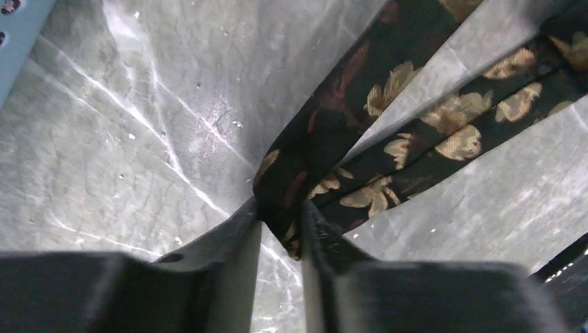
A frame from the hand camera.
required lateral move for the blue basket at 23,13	left
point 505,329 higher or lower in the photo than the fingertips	lower
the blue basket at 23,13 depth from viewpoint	101 mm
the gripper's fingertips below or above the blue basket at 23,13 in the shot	below
